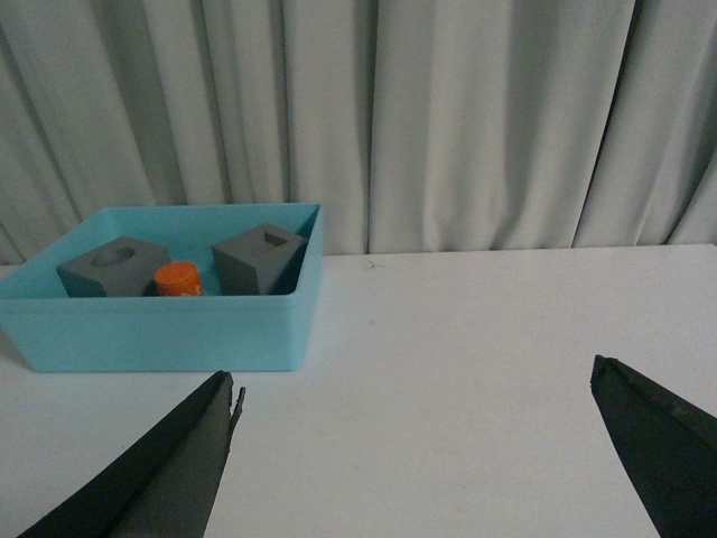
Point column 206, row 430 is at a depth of 3.3 inches.
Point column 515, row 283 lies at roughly 24.8 inches from the camera.
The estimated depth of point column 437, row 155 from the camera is 23.9 inches.
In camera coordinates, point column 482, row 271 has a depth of 25.9 inches.
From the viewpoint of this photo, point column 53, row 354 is 18.6 inches away.
